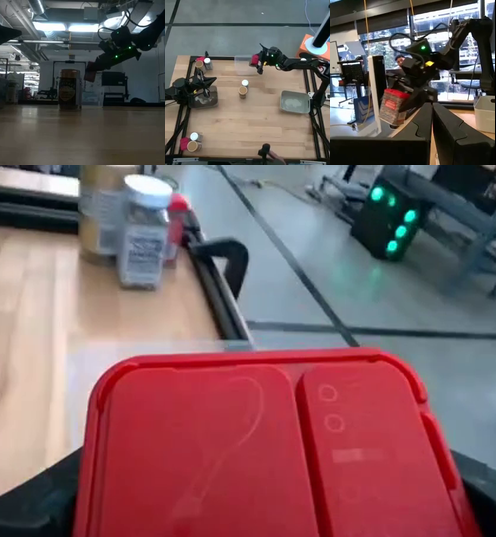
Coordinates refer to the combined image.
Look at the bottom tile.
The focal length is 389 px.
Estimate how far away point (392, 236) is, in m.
2.830
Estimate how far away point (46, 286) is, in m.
0.393
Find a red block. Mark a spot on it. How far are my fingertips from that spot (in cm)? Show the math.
Where the fingertips would meet: at (248, 444), depth: about 10.9 cm
Red block: at (258, 471), depth: about 6.3 cm
Forward = object depth - fingertip depth = 6.3 - 10.9 = -4.6 cm
Right of the fingertips: about -0.3 cm
Down from the fingertips: about -0.3 cm
Distance = sqrt(forward^2 + right^2 + down^2) = sqrt((-4.6)^2 + (-0.3)^2 + (-0.3)^2) = 4.6 cm
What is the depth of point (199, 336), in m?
0.391
